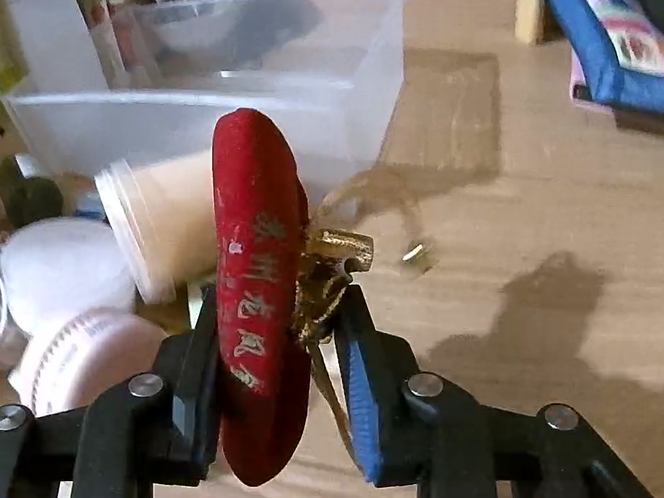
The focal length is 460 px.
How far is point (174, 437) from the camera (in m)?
0.07
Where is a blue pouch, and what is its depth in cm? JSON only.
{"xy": [646, 53], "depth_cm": 20.3}
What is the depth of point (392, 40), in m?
0.26
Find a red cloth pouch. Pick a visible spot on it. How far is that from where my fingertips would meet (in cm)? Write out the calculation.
Where the fingertips would meet: at (283, 315), depth ≈ 12.9 cm
Red cloth pouch: at (257, 229), depth ≈ 8.7 cm
Ahead = object depth − fingertip depth = 8.7 − 12.9 = -4.2 cm
Right of the fingertips ≈ -0.5 cm
Down from the fingertips ≈ -2.9 cm
Distance = √(ahead² + right² + down²) = √((-4.2)² + (-0.5)² + (-2.9)²) = 5.1 cm
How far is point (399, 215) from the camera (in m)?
0.23
